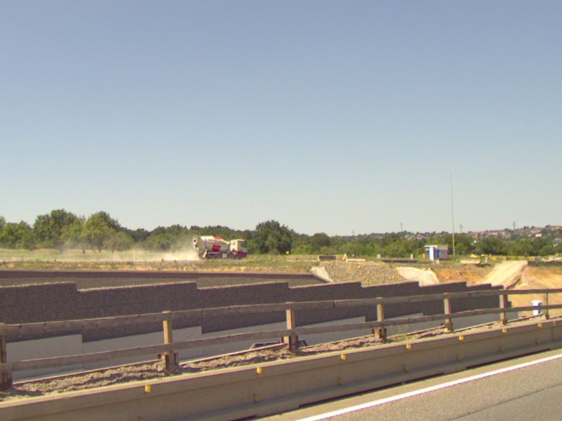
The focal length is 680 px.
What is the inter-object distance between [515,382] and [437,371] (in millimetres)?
1078

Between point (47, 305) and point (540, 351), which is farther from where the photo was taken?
point (47, 305)

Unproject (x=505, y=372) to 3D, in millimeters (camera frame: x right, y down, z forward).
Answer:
(2986, 2156, 9978)

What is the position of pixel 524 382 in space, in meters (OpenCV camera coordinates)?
(2.93, 2.06, 9.03)

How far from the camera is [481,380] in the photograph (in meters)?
9.15

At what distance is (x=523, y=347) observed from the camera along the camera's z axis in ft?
39.4

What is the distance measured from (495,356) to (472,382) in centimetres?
224

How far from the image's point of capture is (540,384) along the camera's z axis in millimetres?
8796

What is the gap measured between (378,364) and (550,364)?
3.18m

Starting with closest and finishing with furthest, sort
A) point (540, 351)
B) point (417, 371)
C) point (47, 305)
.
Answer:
point (417, 371) < point (540, 351) < point (47, 305)

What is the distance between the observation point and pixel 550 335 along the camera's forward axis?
1316 cm

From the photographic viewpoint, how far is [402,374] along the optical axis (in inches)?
357

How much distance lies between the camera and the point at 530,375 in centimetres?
951

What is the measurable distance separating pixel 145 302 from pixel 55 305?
685 cm

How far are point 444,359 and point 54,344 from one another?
3181 centimetres

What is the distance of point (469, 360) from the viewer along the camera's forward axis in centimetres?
1053

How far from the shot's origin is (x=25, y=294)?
1446 inches

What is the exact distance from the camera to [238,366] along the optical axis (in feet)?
43.1

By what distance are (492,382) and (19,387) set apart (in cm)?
2730

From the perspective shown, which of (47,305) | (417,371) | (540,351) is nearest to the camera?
(417,371)

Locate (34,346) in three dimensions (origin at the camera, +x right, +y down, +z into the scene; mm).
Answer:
(-13884, 7373, 36496)

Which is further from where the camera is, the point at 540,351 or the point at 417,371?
the point at 540,351
